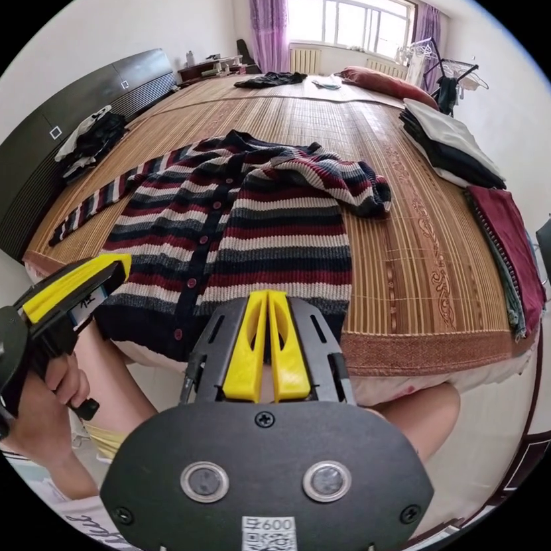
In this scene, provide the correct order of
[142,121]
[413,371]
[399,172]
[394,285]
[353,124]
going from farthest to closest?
[142,121] → [353,124] → [399,172] → [394,285] → [413,371]

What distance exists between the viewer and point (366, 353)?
265 millimetres

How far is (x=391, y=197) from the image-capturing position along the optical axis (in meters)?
0.369

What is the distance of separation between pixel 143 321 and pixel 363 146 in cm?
75.6

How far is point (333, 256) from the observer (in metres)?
0.315

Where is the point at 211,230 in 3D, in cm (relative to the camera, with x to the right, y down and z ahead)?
(-12.9, -9.1, 35.8)

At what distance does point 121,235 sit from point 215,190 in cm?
26.8

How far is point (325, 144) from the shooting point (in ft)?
1.616

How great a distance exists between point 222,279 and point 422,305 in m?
0.352

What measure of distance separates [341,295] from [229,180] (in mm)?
363

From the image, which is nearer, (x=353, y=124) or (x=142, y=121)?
(x=353, y=124)

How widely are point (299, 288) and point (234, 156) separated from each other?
362mm

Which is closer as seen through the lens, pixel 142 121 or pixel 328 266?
pixel 328 266

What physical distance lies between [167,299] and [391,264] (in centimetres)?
42.2

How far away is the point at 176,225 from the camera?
36.3cm

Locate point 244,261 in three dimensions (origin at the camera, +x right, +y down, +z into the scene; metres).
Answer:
(-0.054, -0.025, 0.321)

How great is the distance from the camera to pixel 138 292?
0.304 m

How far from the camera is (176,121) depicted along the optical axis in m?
0.660

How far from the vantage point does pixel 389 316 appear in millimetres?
284

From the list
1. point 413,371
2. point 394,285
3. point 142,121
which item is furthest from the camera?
point 142,121

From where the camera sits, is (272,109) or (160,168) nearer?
(160,168)

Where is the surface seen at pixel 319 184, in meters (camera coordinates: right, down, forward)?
(0.090, -0.184, 0.346)

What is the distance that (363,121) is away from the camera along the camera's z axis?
54.4 cm
